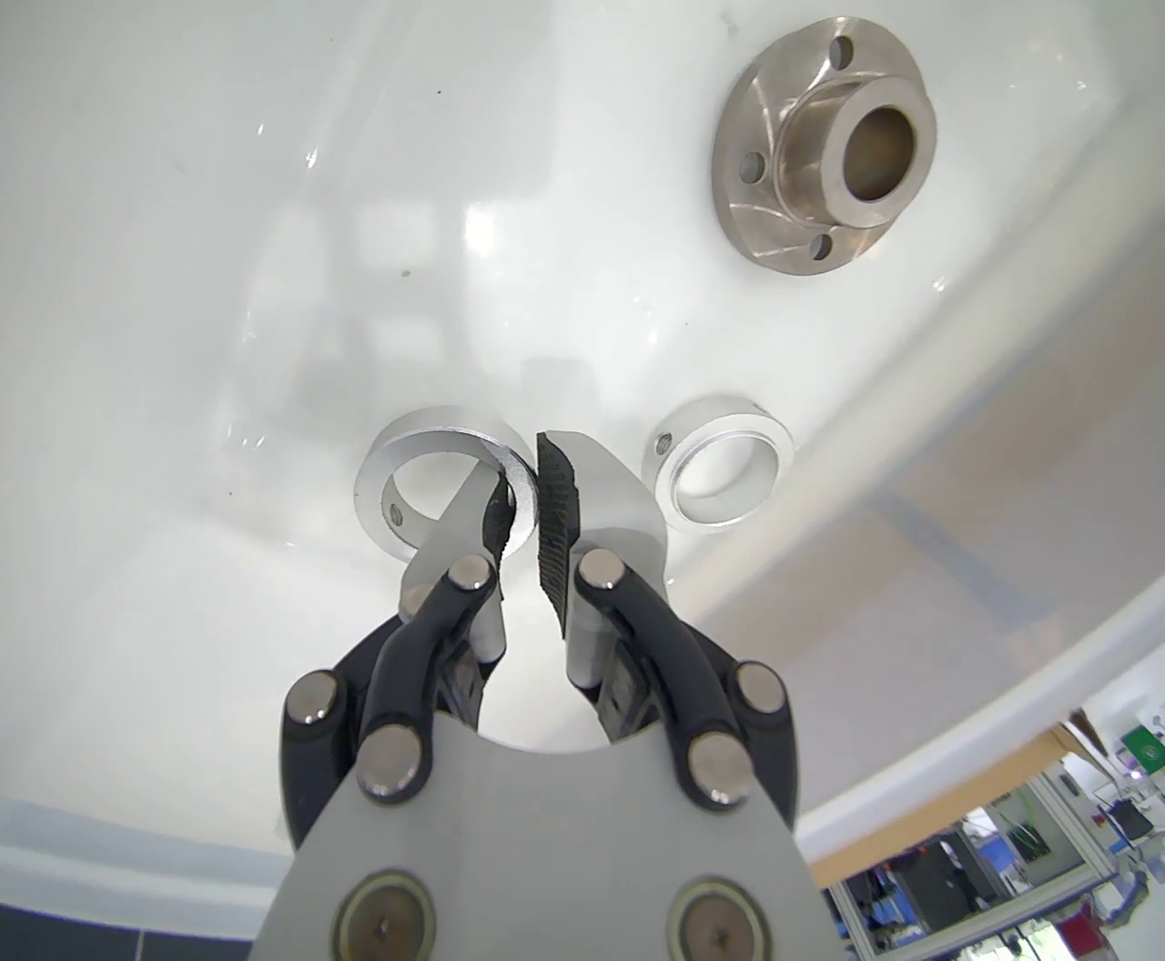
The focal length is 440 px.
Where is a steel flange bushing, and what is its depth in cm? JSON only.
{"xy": [825, 175], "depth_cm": 9.0}
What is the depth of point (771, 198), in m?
0.103
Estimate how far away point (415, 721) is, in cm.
6.1
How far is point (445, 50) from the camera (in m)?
0.085
